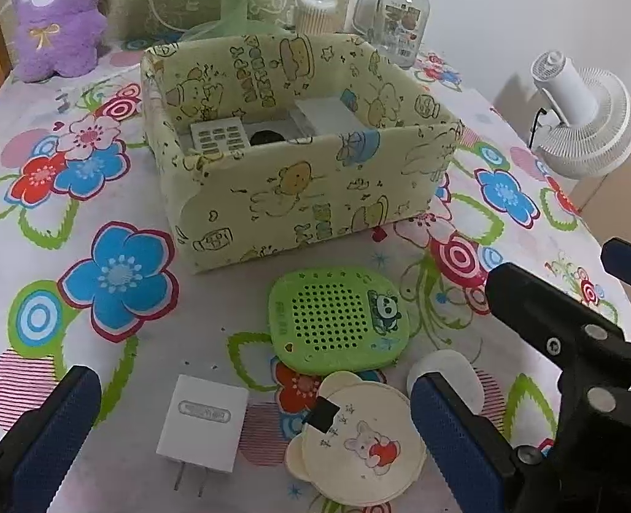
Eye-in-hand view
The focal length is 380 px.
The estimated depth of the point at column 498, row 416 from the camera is 22.1cm.
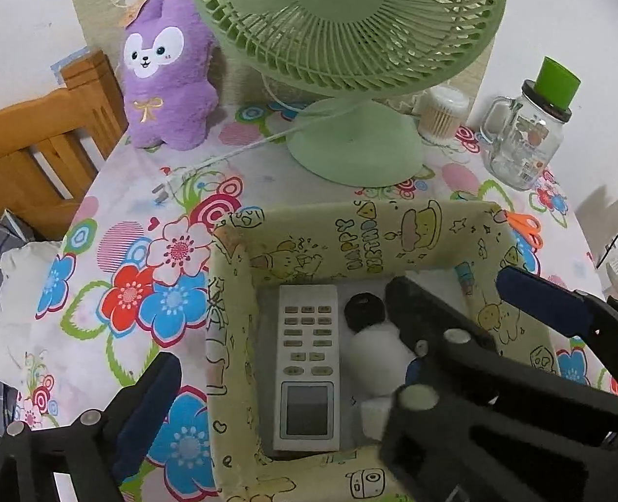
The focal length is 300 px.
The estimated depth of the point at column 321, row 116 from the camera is 34.6cm.
